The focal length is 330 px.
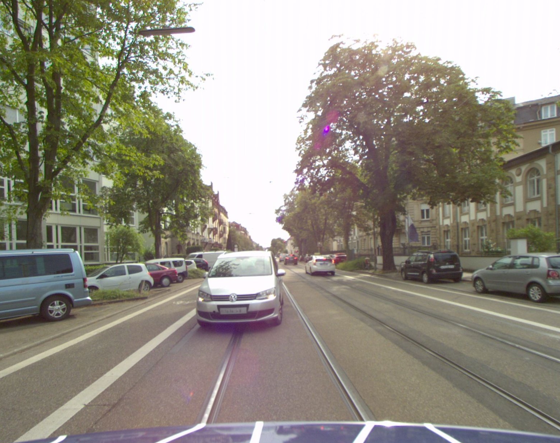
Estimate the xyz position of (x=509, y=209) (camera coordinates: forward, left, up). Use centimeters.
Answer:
(2684, -1758, 78)

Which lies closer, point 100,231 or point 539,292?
point 539,292

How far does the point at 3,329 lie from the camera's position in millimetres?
8033

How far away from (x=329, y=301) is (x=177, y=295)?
7310mm

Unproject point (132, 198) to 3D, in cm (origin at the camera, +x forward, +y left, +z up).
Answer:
(1986, 910, 136)

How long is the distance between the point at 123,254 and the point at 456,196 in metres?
25.8

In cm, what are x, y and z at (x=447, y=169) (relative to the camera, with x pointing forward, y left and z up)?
(2143, -1021, 308)

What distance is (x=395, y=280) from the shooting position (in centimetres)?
1964

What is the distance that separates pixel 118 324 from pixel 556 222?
26345 mm

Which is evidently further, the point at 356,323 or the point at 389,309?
the point at 389,309

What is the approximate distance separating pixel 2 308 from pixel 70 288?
59.6 inches

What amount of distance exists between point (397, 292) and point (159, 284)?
1218 cm

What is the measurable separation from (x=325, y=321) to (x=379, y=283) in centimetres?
1107

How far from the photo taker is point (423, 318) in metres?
8.17

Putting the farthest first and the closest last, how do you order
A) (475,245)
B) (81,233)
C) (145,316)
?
(475,245) > (81,233) > (145,316)

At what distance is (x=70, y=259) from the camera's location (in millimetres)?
8736

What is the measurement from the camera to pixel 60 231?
891 inches

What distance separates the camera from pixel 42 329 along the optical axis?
311 inches

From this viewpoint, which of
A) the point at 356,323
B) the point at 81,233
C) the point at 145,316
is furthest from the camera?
the point at 81,233

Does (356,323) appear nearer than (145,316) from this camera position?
Yes

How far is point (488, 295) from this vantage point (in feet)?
39.8

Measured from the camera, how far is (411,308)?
31.5ft

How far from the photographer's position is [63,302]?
28.0 ft
